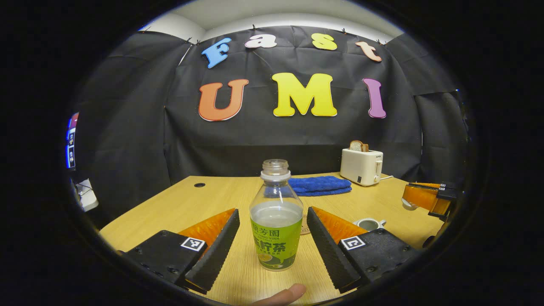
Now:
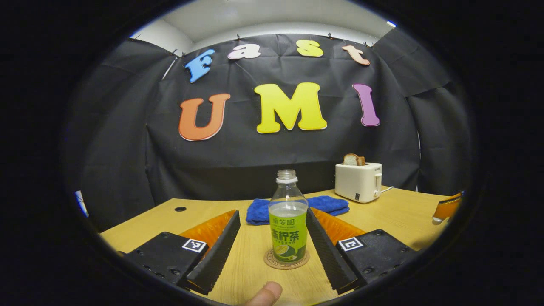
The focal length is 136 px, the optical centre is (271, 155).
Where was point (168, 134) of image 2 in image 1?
[187, 115]
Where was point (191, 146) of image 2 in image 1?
[210, 126]
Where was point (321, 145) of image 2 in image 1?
[330, 131]
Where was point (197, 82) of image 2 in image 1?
[215, 68]
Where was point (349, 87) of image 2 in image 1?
[360, 80]
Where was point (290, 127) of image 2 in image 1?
[303, 112]
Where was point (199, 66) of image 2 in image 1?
[216, 53]
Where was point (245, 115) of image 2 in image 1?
[263, 99]
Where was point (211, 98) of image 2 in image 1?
[229, 83]
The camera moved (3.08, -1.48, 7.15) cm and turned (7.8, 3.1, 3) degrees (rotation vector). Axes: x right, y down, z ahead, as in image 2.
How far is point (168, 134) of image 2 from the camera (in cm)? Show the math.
Same point in image 1: (187, 115)
Lens distortion: too large to triangulate
Estimated depth ≈ 56.9 cm
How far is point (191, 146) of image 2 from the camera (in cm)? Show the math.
Same point in image 1: (210, 126)
Lens distortion: too large to triangulate
Estimated depth ≈ 57.7 cm
